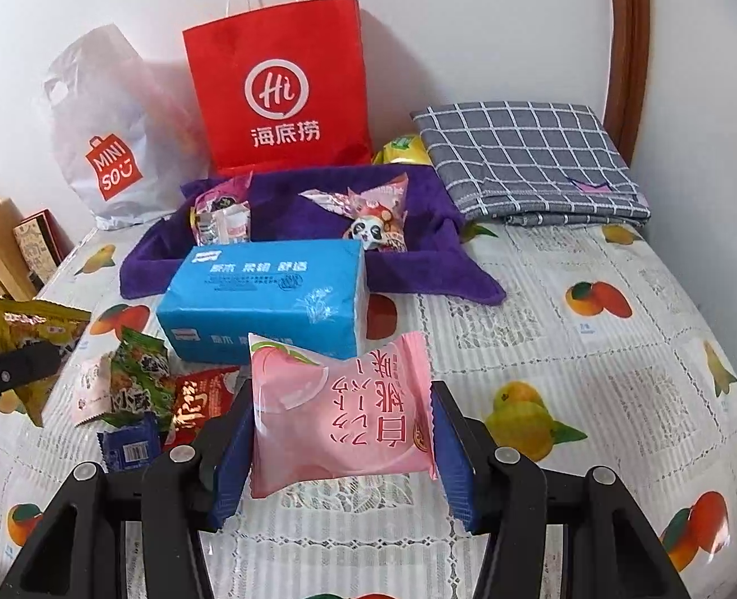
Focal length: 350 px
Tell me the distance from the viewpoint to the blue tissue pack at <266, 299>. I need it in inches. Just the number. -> 8.8
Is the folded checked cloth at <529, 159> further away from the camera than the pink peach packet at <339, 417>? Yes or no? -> Yes
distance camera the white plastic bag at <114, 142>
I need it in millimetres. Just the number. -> 352
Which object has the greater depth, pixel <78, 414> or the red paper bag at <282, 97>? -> red paper bag at <282, 97>
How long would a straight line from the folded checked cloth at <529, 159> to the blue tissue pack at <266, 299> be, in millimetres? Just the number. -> 416
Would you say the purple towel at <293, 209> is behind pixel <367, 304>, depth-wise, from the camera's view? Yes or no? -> Yes
